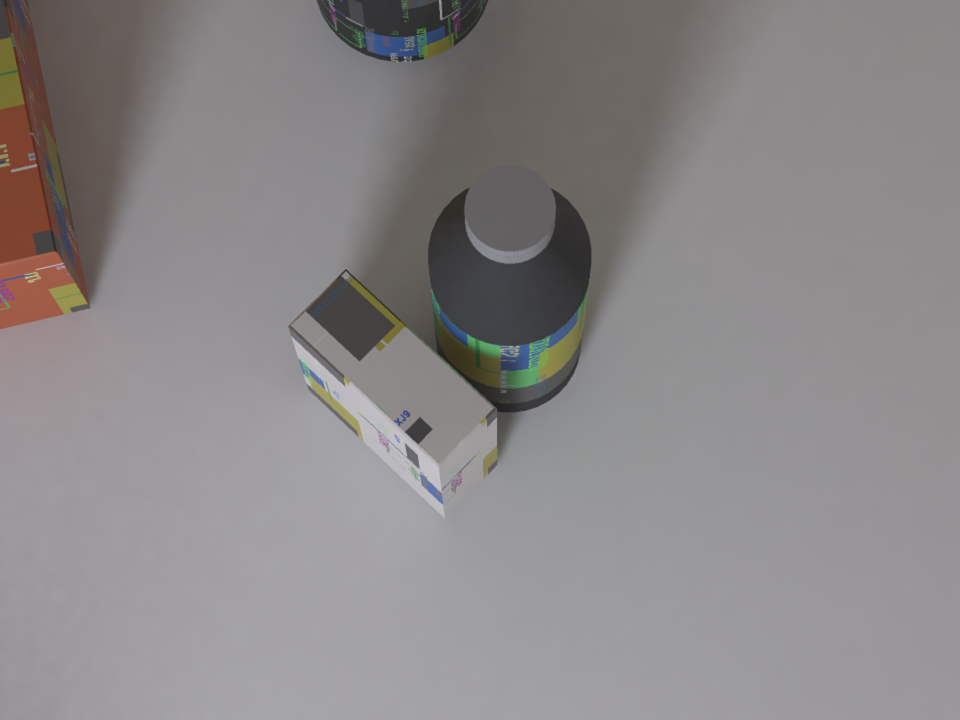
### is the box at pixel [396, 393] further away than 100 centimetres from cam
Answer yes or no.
No

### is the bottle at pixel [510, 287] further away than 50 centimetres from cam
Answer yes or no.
Yes

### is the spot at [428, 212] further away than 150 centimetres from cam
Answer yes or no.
No

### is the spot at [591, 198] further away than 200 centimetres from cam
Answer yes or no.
No

